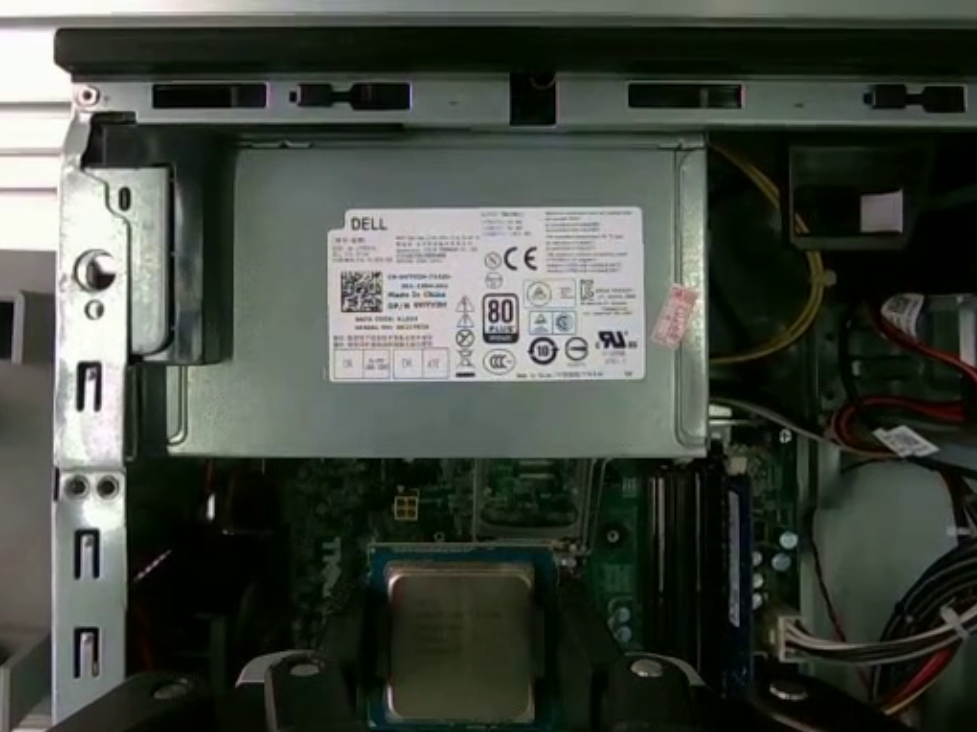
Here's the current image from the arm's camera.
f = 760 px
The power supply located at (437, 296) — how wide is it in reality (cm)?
about 7.7 centimeters
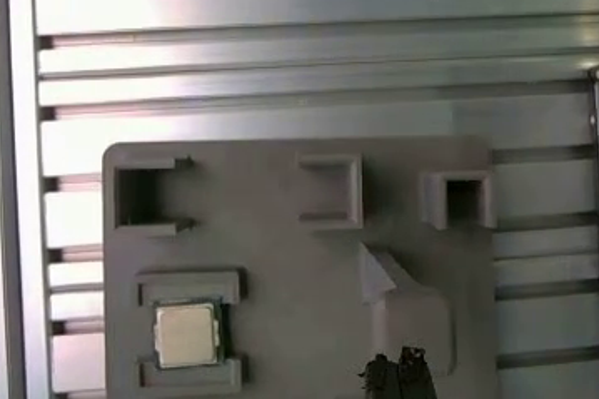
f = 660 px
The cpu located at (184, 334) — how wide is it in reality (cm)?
about 3.4 centimeters
